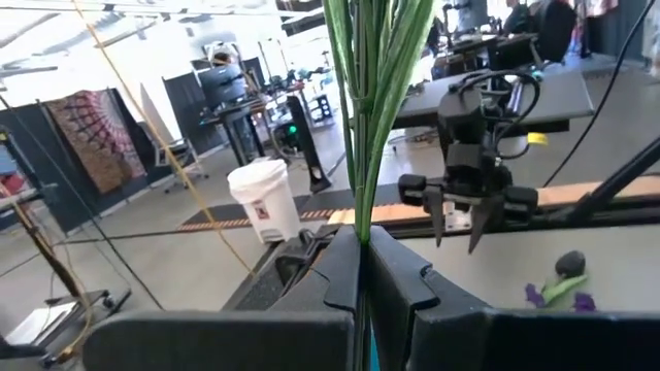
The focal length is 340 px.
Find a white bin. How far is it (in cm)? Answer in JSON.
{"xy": [260, 190], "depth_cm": 244.6}
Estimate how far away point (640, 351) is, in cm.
3.5
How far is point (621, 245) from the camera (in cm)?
51.1
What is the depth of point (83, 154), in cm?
431.2
